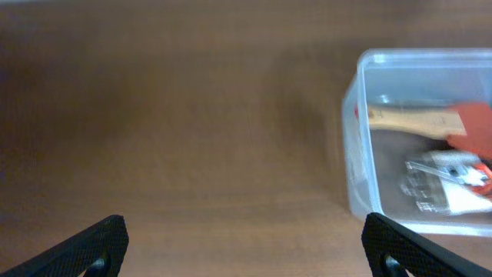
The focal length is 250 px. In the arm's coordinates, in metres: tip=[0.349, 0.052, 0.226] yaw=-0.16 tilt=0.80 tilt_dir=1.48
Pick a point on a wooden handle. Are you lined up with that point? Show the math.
Wooden handle: pixel (433, 123)
Where the gripper would land, going straight down: (258, 228)
Offset right in the image: about 0.228 m
Offset up in the image: about 0.129 m
Image right, in the arm's axes = (cos(yaw), sin(yaw)) = (cos(-0.16), sin(-0.16)) = (0.987, -0.159)
Image up, in the arm's axes = (-sin(yaw), cos(yaw)) = (0.159, 0.987)
Move = offset right * image right + offset up * image up = 0.228 * (0.987, -0.159) + 0.129 * (0.159, 0.987) = (0.246, 0.091) m
Goal = tip + move = (0.349, 0.052) + (0.246, 0.091) = (0.595, 0.143) m
Length of the move = sqrt(0.246^2 + 0.091^2) = 0.262 m
Lined up (within 0.02 m)? 0.262 >= 0.02, so no
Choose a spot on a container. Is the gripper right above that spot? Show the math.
Container: pixel (405, 77)
Where the gripper would land, going straight down: (258, 228)
Offset right in the image: about 0.188 m
Offset up in the image: about 0.179 m
Image right, in the arm's axes = (cos(yaw), sin(yaw)) = (cos(-0.16), sin(-0.16)) = (0.987, -0.159)
Image up, in the arm's axes = (-sin(yaw), cos(yaw)) = (0.159, 0.987)
Move = offset right * image right + offset up * image up = 0.188 * (0.987, -0.159) + 0.179 * (0.159, 0.987) = (0.214, 0.147) m
Goal = tip + move = (0.349, 0.052) + (0.214, 0.147) = (0.563, 0.199) m
Length of the move = sqrt(0.214^2 + 0.147^2) = 0.260 m
Lined up (within 0.02 m)? 0.260 >= 0.02, so no
